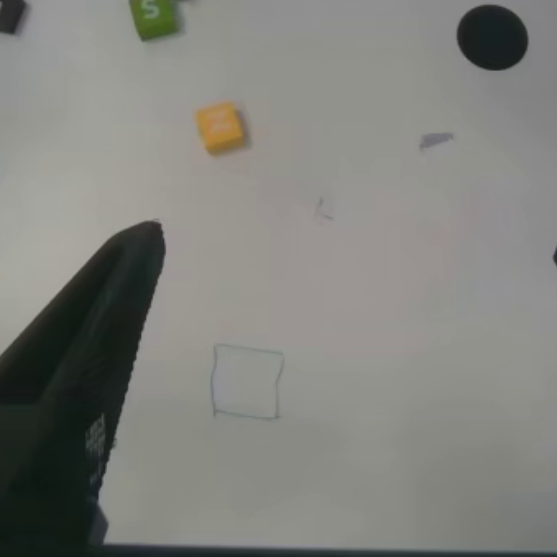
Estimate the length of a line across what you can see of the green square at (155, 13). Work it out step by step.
Actual span ≈ 3.3 cm
Endpoints: (133, 19), (175, 9)
Span in pixels = √((175 - 133)² + (19 - 9)²) = 43 px
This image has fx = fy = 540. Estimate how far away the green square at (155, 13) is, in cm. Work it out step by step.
Distance = focal length × actual span / span in pixels = 540 × 3.3 / 43 = 41.4 cm
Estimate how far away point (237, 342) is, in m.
0.386
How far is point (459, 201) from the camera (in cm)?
41.1
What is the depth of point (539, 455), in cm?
38.2
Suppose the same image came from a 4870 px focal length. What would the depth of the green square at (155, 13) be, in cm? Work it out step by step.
Distance = focal length × actual span / span in pixels = 4870 × 3.3 / 43 = 373.7 cm
